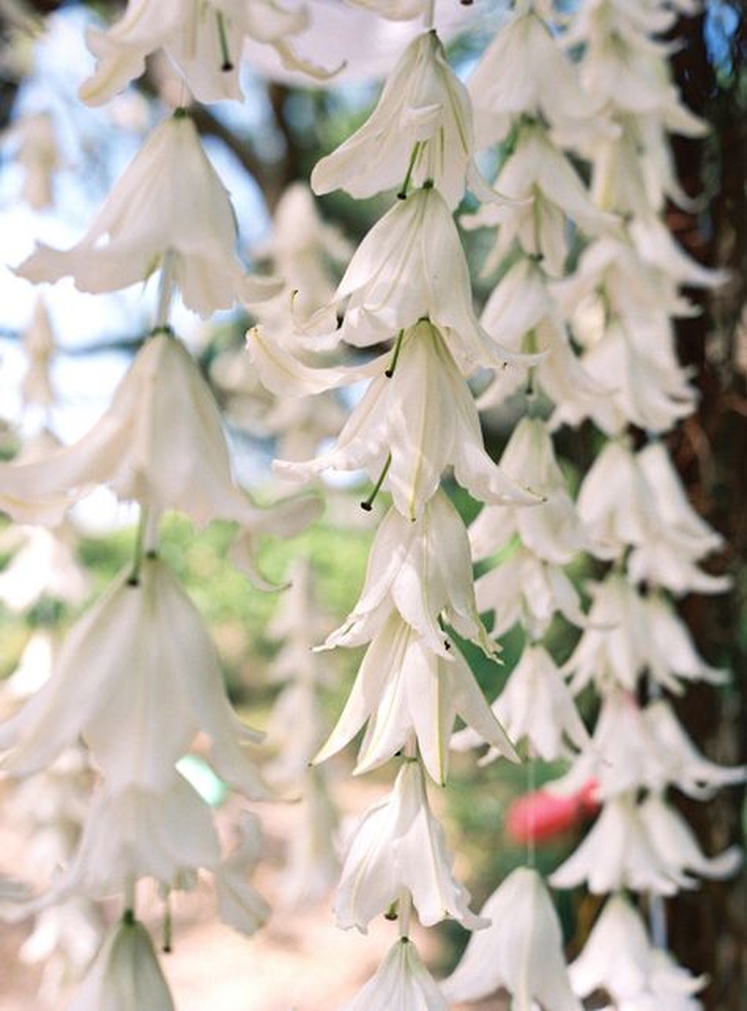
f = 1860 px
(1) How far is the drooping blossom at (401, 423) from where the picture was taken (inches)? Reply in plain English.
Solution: Maybe 33.4 inches.
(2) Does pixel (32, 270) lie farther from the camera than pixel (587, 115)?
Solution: no
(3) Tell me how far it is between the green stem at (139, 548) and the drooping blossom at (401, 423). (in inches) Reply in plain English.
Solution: Looks like 5.2 inches.
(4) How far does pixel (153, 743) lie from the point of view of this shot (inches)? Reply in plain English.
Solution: About 30.5 inches.
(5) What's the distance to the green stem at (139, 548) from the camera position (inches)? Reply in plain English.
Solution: That's 32.2 inches.
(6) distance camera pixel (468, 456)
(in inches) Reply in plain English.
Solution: Approximately 33.6 inches.
